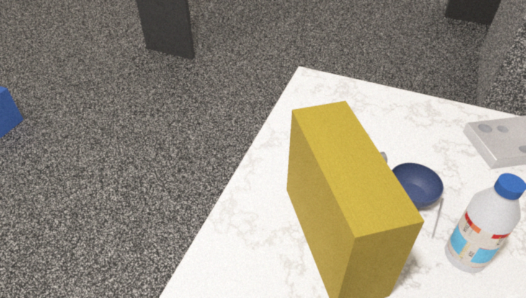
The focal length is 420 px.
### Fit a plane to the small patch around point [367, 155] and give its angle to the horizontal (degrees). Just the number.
0

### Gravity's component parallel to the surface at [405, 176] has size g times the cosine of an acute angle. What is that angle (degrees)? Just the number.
38

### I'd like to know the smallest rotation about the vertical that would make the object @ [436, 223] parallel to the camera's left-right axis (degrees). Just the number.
62

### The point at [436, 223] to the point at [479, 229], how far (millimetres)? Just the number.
111

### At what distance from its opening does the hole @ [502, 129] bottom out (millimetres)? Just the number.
8

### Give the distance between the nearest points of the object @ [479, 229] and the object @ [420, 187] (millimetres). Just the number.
49

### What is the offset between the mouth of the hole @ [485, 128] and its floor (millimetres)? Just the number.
13

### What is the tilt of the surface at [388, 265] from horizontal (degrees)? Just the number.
90

